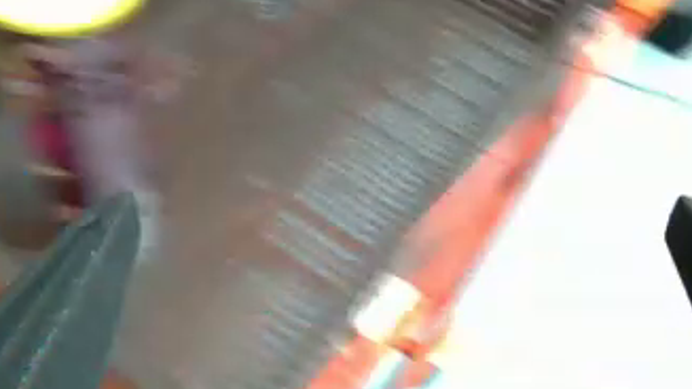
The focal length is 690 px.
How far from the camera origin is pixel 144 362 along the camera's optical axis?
1.391 ft

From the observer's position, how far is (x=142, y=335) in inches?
17.07

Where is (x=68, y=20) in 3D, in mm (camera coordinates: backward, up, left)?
(-307, 76, 121)

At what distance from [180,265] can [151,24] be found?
0.234 meters

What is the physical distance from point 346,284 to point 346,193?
0.079 meters

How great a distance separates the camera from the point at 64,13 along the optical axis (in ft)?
1.014

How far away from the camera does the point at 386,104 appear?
1.931 ft

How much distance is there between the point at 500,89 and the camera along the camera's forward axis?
24.66 inches

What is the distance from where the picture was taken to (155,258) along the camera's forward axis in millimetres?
466

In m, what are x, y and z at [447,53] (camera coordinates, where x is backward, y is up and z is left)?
(-0.643, 0.129, -0.094)

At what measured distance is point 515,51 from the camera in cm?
66.4

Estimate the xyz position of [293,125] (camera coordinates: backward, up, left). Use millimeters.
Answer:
(-556, 54, 42)

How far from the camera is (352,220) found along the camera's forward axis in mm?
510

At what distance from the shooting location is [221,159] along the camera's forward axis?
0.523 m

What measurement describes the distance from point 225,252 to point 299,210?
6.5cm
